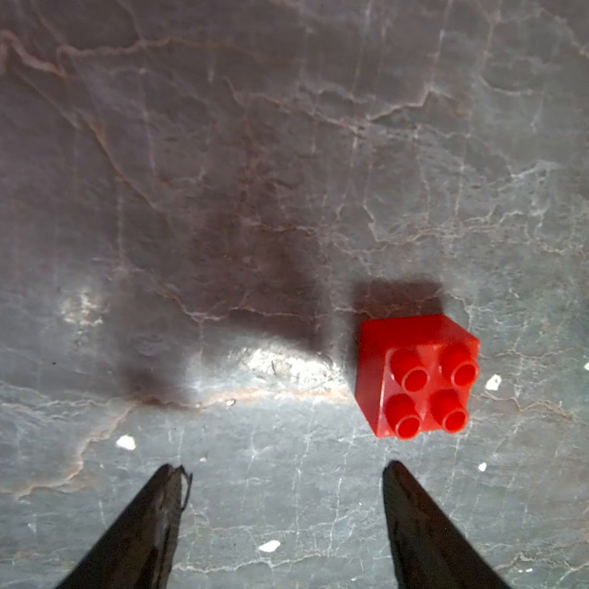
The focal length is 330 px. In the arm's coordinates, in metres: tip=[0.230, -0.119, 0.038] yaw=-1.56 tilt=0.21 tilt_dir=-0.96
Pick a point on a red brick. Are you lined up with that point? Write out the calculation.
Red brick: at (414, 377)
Where the gripper would land: (267, 413)
Offset right in the picture ≈ 0.042 m
Offset up in the picture ≈ 0.023 m
Picture right, in the arm's axes = (cos(yaw), sin(yaw)) = (cos(-1.56), sin(-1.56)) = (0.011, -1.000)
Picture up, in the arm's axes = (-sin(yaw), cos(yaw)) = (1.000, 0.011)
Move = offset right × picture right + offset up × picture up = 0.042 × (0.011, -1.000) + 0.023 × (1.000, 0.011) = (0.023, -0.042) m
Goal = tip + move = (0.230, -0.119) + (0.023, -0.042) = (0.253, -0.161) m
Length of the move = √(0.023² + (-0.042)²) = 0.048 m
Lined up (within 0.02 m)? 0.048 ≥ 0.02, so no
